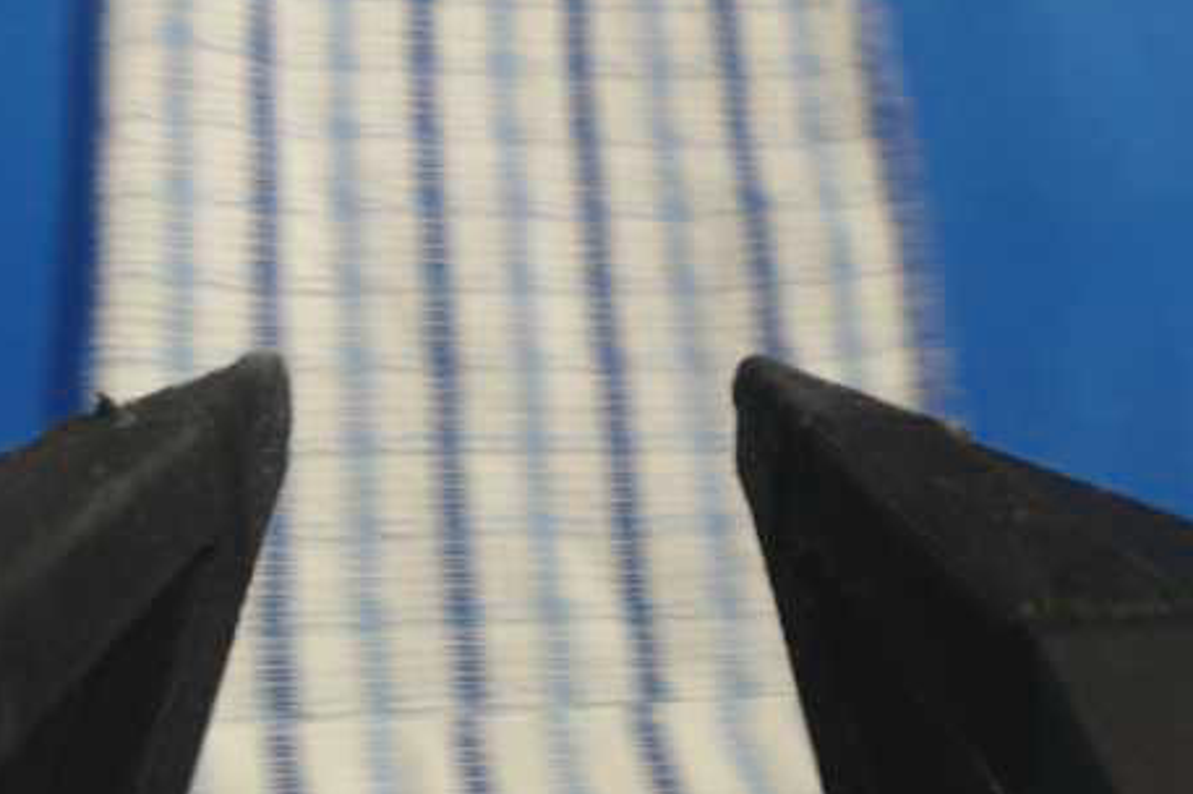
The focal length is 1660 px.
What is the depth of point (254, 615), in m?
0.246
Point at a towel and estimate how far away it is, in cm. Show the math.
Location: (502, 189)
Opposite edges: (97, 289), (922, 289)
Size in the image = 922 − 97 = 825 px
Actual size ≈ 13.7 cm
Depth = focal length × actual size ÷ size in the image = 1660 × 13.7 ÷ 825 = 27.6 cm
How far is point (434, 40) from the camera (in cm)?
28.2
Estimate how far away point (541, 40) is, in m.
0.285
